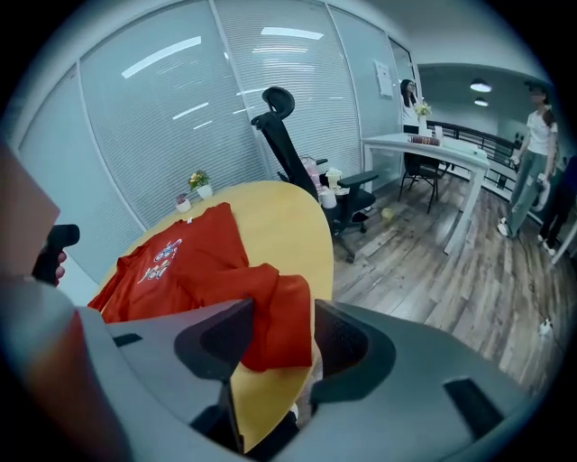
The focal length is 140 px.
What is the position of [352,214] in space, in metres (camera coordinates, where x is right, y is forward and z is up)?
(0.387, 0.741, 0.109)

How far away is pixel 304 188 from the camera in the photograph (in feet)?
2.202

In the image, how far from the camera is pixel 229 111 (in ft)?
2.260

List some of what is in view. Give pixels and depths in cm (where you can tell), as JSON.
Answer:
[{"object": "black office chair", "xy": [283, 116]}, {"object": "bunched cuff", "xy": [281, 321], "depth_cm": 10.9}]

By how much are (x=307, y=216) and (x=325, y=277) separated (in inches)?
5.41

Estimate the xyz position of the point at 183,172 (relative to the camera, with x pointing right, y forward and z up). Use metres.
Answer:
(-0.707, 0.765, 0.418)

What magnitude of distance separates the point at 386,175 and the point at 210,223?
222.1 cm

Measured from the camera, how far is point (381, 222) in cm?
116.3

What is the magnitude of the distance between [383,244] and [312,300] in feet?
3.758

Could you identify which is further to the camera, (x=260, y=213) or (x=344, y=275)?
(x=344, y=275)

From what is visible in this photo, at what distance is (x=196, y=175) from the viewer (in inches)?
22.22

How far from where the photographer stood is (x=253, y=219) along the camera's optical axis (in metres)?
0.303

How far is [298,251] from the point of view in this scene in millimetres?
194

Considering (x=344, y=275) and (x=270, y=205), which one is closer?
(x=270, y=205)

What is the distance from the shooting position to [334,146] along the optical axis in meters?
1.130

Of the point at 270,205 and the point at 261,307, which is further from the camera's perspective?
the point at 270,205

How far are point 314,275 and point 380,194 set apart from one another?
6.261 feet

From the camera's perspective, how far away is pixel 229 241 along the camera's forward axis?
0.232 meters
